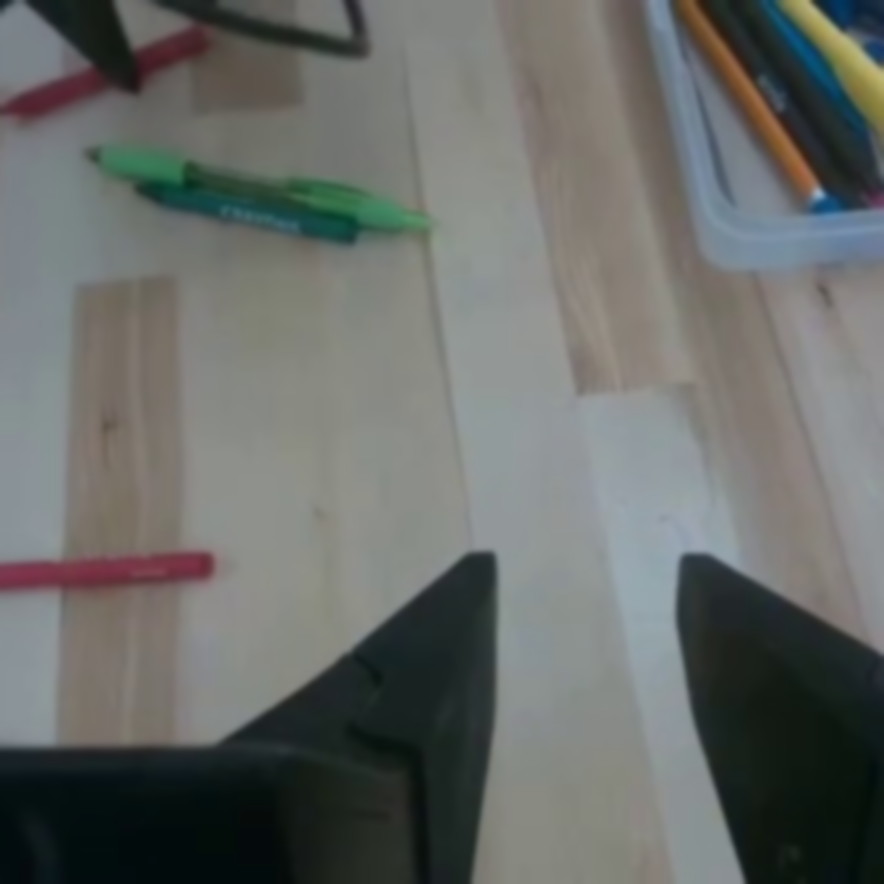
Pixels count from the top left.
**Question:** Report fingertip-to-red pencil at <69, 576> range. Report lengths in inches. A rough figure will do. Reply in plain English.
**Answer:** The gap is 8 inches.

